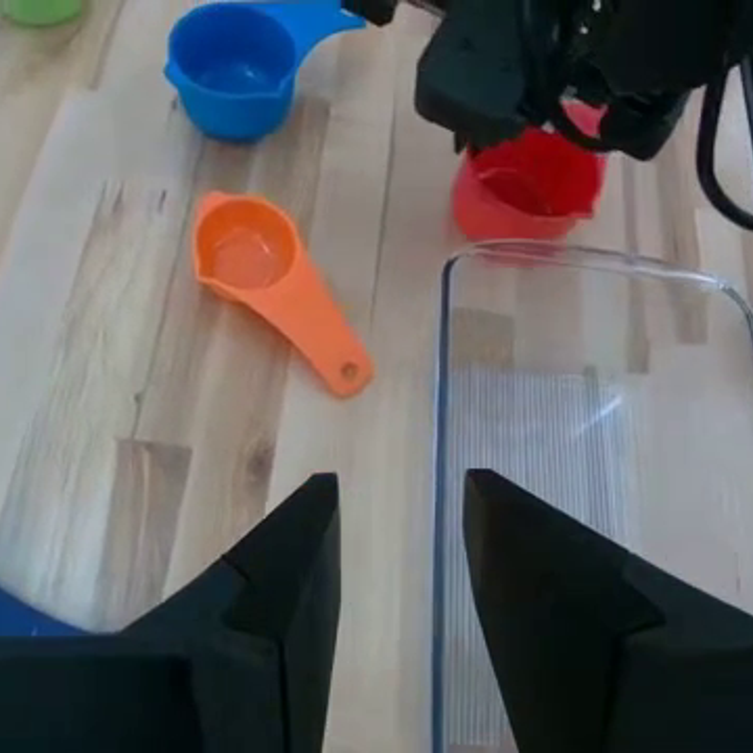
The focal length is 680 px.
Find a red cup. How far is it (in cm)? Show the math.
Position in the image: (530, 180)
Opposite edges: (454, 186), (600, 182)
Size in pixels = √((600 - 454)² + (186 - 182)²) = 146 px
True size ≈ 9.0 cm
Distance from the camera = focal length × true size / size in pixels = 680 × 9.0 / 146 = 41.9 cm
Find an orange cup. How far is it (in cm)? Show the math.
Position in the image: (252, 260)
Opposite edges: (199, 211), (366, 351)
Size in pixels = √((366 - 199)² + (351 - 211)²) = 218 px
True size ≈ 12.2 cm
Distance from the camera = focal length × true size / size in pixels = 680 × 12.2 / 218 = 38.1 cm
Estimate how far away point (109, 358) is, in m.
0.377
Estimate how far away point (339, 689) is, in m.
0.329
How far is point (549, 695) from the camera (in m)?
0.074
